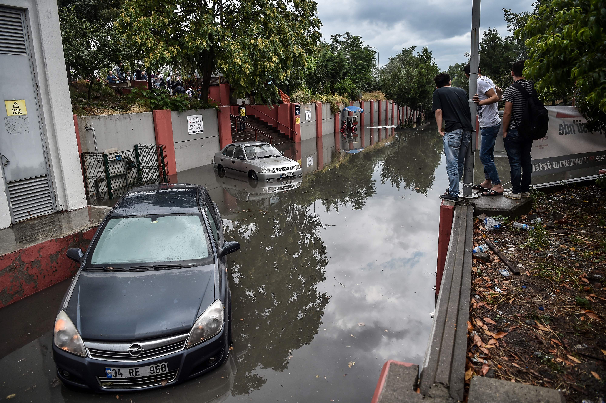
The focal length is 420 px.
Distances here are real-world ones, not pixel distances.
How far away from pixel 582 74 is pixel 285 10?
1618 centimetres

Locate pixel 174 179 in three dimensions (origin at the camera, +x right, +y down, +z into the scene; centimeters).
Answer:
(-476, -82, 1543)

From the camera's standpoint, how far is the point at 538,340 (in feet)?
10.9

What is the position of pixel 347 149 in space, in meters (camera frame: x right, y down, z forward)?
(2.52, -2.95, 23.55)

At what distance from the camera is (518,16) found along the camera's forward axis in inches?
393

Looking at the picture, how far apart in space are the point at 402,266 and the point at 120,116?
36.4ft

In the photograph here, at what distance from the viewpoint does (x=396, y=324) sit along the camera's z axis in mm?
5062

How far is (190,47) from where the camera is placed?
1566 centimetres

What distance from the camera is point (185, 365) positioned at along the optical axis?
3.81 metres

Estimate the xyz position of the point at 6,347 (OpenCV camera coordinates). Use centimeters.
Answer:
(-337, 166, 474)

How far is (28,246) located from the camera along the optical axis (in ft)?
19.8

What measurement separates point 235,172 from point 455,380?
13.7m

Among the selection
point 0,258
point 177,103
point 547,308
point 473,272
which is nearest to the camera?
point 547,308

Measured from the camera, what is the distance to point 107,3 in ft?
74.5

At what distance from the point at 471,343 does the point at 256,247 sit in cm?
508

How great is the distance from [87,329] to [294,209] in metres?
7.00

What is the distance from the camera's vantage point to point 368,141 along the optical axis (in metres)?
27.5

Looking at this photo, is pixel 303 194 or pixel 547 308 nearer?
pixel 547 308

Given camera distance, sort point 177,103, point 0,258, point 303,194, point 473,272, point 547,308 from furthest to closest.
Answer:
point 177,103 → point 303,194 → point 0,258 → point 473,272 → point 547,308

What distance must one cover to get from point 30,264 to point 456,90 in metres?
6.71

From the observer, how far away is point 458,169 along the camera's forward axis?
6316mm

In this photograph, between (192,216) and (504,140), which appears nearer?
(192,216)

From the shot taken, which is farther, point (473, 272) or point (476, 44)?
point (476, 44)
